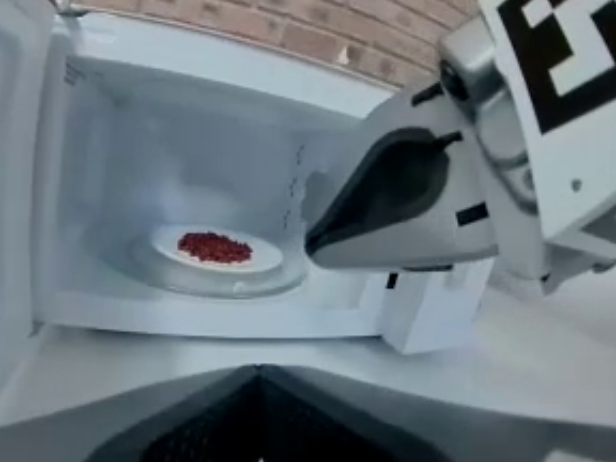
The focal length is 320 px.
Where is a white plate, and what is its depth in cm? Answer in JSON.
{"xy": [165, 238], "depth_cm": 35.7}
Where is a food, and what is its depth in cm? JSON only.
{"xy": [208, 247], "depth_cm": 36.0}
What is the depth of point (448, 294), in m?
0.292
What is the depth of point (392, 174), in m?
0.163
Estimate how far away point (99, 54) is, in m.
0.189
